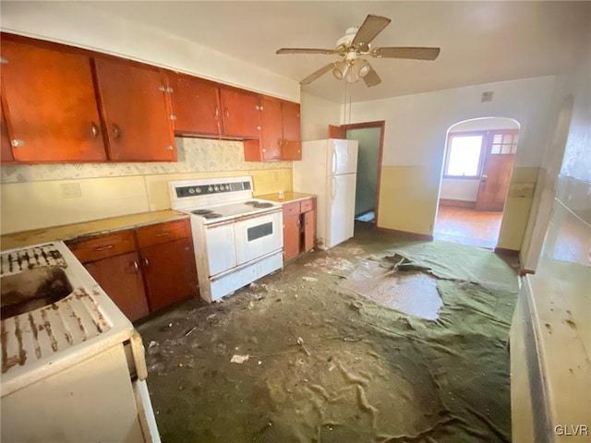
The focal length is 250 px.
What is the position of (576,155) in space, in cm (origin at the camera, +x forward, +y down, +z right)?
(133, -36, 153)

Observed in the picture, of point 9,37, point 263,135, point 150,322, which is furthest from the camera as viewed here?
point 263,135

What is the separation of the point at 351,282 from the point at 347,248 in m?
1.10

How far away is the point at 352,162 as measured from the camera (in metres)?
3.95

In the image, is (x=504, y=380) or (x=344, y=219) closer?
(x=504, y=380)

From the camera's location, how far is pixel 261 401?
150cm

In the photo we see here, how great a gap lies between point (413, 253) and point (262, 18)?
337 centimetres

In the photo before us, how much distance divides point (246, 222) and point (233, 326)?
1.02 m

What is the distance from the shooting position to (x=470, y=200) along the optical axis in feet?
21.4

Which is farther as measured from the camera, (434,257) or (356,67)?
(434,257)

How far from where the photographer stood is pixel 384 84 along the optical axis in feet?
11.5

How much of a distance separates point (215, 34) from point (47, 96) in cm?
137

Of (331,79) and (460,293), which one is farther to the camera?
(331,79)

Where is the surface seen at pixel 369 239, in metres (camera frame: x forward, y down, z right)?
(4.31, 0.32, 1.31)

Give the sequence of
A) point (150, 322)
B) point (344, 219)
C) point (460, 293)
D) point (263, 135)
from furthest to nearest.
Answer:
point (344, 219) > point (263, 135) > point (460, 293) > point (150, 322)

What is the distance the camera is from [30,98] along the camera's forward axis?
64.7 inches

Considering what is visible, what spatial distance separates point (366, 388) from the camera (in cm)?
158

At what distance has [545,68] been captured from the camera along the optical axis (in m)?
2.88

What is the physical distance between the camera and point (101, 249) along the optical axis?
6.16 ft

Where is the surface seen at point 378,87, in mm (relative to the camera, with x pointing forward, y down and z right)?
(3646, -1997, 1228)

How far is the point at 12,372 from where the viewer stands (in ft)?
1.83

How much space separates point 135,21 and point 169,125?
79 centimetres

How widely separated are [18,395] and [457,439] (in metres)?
1.81
